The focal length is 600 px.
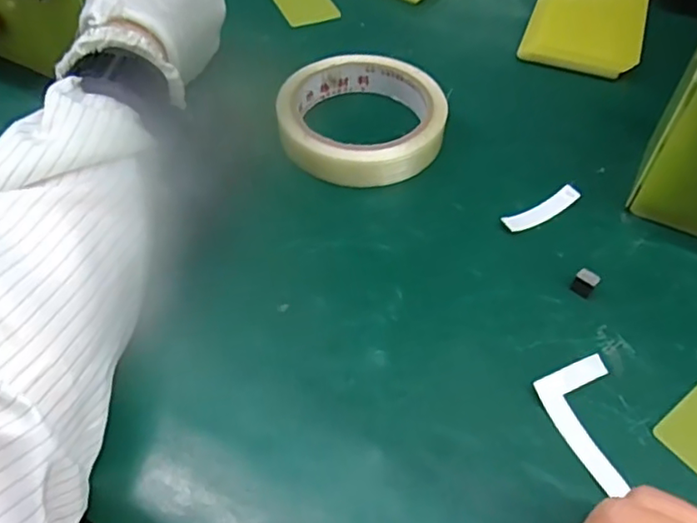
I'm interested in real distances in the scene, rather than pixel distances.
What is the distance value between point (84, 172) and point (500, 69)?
282 millimetres

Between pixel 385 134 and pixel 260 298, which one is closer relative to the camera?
pixel 260 298

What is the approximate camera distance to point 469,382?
265mm

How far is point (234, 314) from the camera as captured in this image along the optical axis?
279 mm

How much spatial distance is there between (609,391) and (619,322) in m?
0.039

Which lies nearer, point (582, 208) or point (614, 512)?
point (614, 512)

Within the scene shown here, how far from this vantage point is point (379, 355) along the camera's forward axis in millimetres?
273

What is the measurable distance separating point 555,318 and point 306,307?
119 mm

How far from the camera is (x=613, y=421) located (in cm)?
25.3

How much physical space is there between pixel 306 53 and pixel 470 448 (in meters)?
0.293

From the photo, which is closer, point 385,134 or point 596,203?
point 596,203

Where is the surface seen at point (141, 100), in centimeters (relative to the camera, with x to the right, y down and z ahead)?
(-10.0, -7.8, 29.2)

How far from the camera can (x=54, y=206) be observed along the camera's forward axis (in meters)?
0.233

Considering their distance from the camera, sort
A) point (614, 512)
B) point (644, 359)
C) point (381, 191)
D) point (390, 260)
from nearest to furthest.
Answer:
point (614, 512) → point (644, 359) → point (390, 260) → point (381, 191)

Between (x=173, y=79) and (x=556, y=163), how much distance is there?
220 mm

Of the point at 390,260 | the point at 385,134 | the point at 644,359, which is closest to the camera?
the point at 644,359

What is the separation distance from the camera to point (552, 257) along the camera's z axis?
311 mm

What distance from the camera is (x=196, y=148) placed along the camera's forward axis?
330mm

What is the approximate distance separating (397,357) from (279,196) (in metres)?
0.112

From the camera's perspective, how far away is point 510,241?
31.5cm

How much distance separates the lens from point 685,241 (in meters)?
0.313

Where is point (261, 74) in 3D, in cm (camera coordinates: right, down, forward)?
(-5.7, -12.3, 39.7)

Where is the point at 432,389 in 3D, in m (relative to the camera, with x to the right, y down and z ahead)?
(0.037, 0.056, 0.263)
